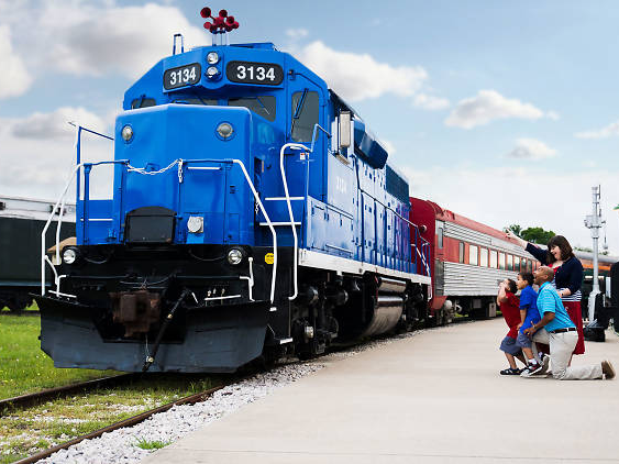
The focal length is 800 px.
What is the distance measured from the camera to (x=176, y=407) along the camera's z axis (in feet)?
23.5

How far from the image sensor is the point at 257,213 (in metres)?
9.27

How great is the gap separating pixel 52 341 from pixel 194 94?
11.4ft

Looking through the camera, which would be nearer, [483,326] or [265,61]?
[265,61]

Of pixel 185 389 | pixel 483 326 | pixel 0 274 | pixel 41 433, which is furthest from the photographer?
pixel 0 274

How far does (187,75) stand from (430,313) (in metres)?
11.8

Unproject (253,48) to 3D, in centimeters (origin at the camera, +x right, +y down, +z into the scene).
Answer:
(-70, -230, 1005)

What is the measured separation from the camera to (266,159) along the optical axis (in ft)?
31.5

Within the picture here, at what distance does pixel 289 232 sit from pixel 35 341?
814 cm

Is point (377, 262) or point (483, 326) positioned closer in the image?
point (377, 262)

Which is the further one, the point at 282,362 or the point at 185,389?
the point at 282,362

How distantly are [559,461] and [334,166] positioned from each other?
6.25 meters

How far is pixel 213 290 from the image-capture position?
27.3 feet

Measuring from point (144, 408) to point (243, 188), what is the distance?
108 inches

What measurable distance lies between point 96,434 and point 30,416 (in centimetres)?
155

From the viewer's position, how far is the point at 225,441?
5.48m

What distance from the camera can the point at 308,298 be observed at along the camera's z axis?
976cm

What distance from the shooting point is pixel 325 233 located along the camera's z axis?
1015 centimetres

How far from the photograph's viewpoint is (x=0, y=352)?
43.0 feet

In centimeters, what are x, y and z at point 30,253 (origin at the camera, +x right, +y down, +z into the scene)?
(-964, 74, 2779)

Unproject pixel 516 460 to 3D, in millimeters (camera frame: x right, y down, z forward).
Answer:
(1265, 1396, 4866)

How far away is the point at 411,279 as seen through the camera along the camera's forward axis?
16.7 m

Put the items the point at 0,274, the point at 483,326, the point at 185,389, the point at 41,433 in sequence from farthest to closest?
1. the point at 0,274
2. the point at 483,326
3. the point at 185,389
4. the point at 41,433
